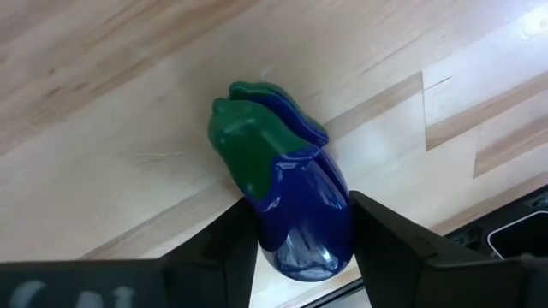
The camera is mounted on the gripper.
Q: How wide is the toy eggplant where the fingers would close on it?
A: 1.1in
